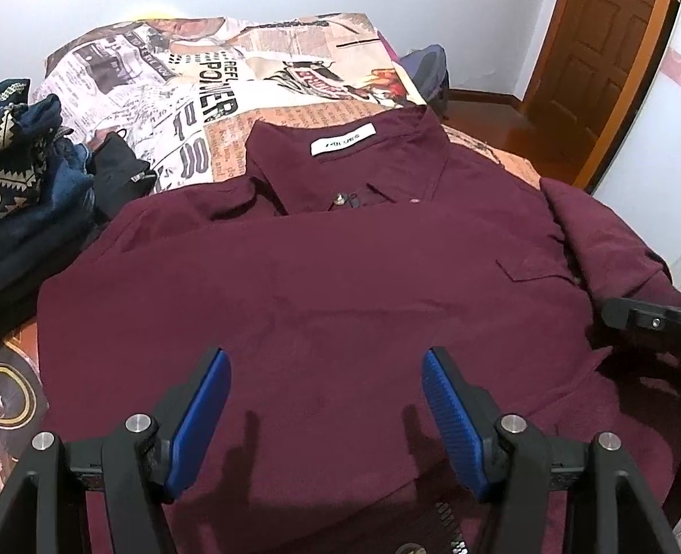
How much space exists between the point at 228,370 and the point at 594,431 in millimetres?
183

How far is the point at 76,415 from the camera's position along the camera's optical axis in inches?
6.46

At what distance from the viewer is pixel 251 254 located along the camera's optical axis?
0.233 m

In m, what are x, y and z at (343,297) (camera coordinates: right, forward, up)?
(0.002, 0.208, -0.012)

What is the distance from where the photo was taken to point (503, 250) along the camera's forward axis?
232 millimetres

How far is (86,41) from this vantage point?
43.1 cm

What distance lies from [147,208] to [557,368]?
1.002ft

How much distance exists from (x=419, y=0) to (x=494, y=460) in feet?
6.023

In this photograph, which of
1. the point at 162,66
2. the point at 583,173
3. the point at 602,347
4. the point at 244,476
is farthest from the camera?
the point at 583,173

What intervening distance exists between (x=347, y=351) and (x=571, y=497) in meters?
0.138

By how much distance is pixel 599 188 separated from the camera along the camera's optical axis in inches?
40.89

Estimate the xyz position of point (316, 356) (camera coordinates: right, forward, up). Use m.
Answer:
(-0.013, 0.187, -0.043)

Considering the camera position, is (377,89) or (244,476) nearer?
(244,476)

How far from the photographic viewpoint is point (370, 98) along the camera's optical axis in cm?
55.9

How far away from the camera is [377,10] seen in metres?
1.267

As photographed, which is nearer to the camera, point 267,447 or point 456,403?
point 456,403

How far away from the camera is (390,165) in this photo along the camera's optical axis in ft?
0.974

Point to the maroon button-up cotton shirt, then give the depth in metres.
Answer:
(325,284), 0.216 metres
